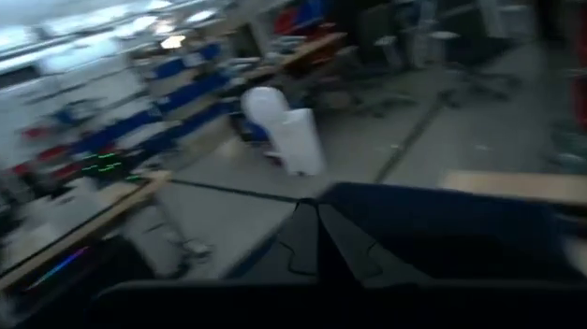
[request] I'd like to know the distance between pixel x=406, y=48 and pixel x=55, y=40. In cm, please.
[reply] Close to 388.1 centimeters.
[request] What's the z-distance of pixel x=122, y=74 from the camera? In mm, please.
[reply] 3508 millimeters, roughly.
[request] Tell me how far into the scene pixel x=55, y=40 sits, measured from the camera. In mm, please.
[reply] It's 3259 millimeters away.
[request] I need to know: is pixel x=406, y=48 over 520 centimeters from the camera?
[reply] No
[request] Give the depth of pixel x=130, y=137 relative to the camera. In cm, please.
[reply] 348.6 centimeters from the camera.
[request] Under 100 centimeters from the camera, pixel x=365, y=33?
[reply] No
